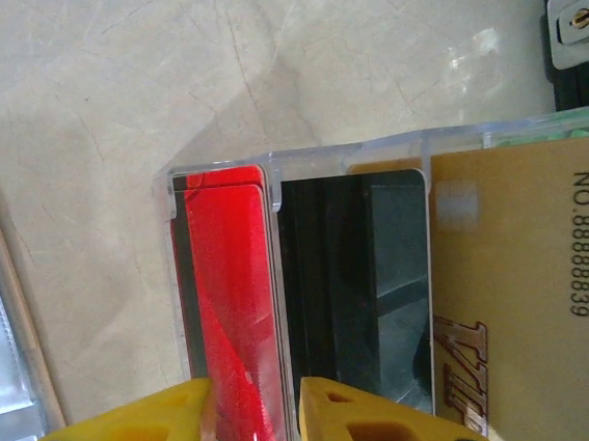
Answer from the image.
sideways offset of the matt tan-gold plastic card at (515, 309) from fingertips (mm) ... 49 right
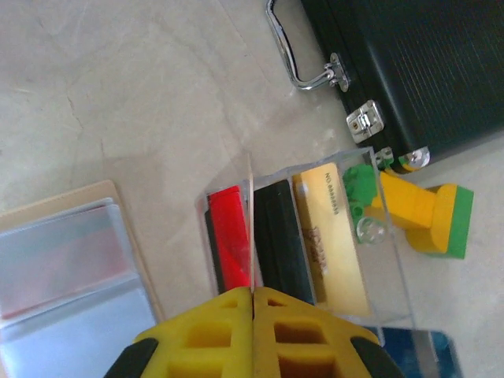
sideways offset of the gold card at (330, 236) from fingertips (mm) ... 47 right
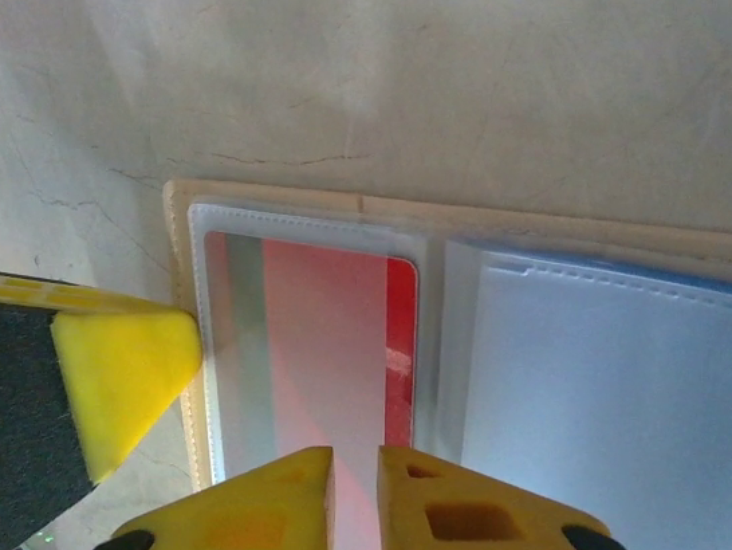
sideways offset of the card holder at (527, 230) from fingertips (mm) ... 28 right
